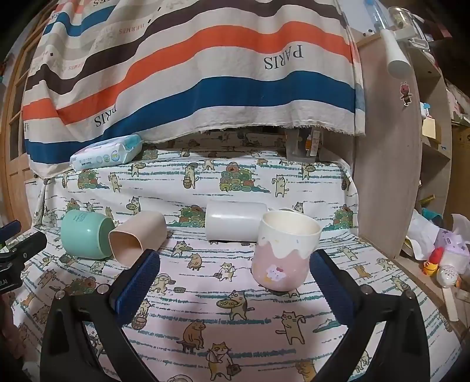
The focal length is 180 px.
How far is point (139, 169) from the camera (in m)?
0.365
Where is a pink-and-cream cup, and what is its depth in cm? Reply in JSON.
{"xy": [288, 235], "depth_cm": 18.9}
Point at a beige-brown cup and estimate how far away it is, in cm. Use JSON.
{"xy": [144, 231], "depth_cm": 26.2}
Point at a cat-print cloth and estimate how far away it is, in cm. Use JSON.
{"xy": [204, 321], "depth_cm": 16.8}
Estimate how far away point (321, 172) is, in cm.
39.8
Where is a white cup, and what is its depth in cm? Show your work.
Position in the image: (229, 220)
Edge pixels: (237, 241), (239, 202)
Size in pixels = √((239 - 237)² + (241 - 202)²) = 39 px
Physical size ≈ 7.4 cm
Depth = focal length · physical size / size in pixels = 180 · 7.4 / 39 = 34.2 cm
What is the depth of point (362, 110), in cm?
29.7
